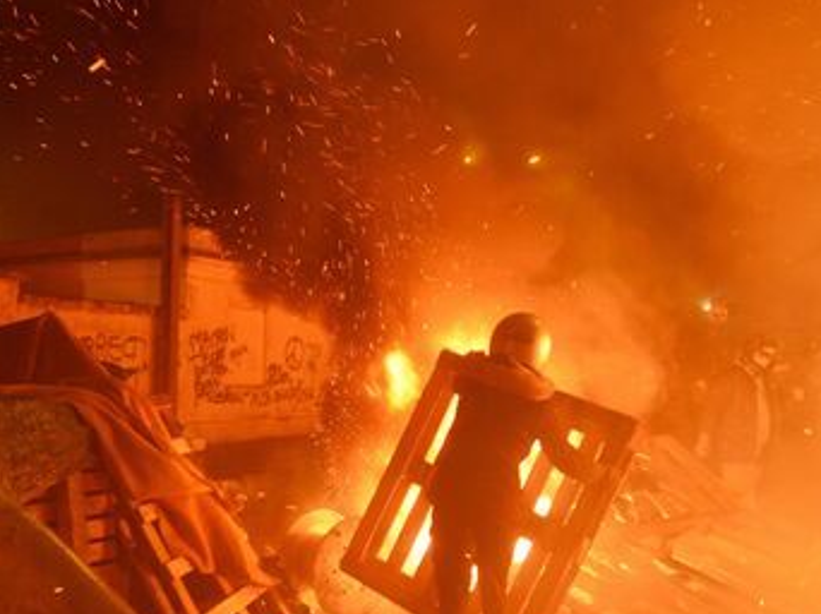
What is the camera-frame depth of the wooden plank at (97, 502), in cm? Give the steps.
Opposite edges: (77, 502), (117, 502)
Real size across the view ≈ 22.8 cm
Size in the image = 117 - 77 = 40 px
Focal length ≈ 860 px
Depth = focal length × real size / size in the image = 860 × 22.8 / 40 = 490.2 cm
